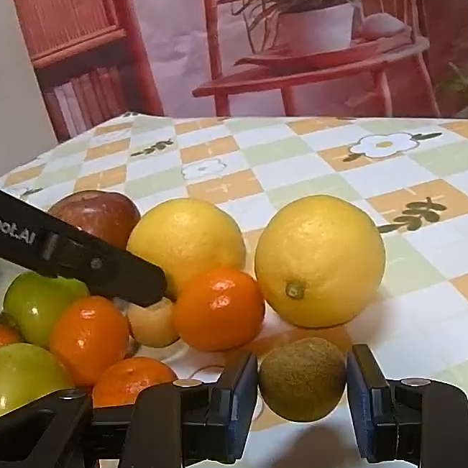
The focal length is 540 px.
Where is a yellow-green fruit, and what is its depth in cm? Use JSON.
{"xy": [320, 257], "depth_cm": 21.0}
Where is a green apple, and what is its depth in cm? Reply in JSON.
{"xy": [16, 374], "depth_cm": 18.2}
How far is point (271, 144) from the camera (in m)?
0.488
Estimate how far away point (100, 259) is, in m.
0.193
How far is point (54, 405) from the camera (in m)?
0.088
